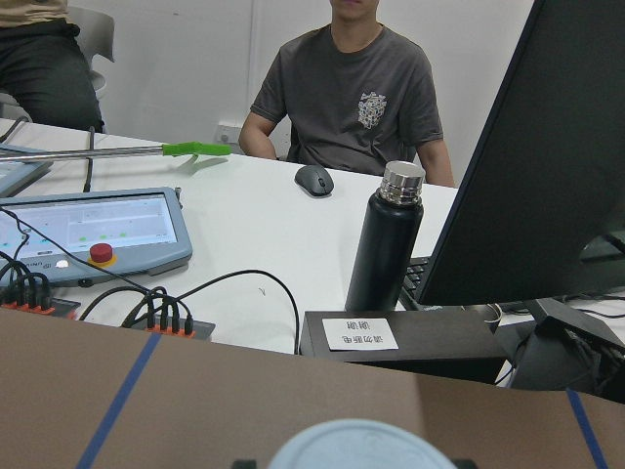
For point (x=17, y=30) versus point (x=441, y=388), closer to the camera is point (x=441, y=388).
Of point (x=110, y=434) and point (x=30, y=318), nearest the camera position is point (x=110, y=434).
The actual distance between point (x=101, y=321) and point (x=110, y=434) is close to 26.1 centimeters.
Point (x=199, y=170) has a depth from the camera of 97.1 centimeters.
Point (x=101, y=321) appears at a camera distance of 57.1 centimeters.
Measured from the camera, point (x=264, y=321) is 61.2 centimeters away.
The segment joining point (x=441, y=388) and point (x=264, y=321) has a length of 26.9 centimeters.
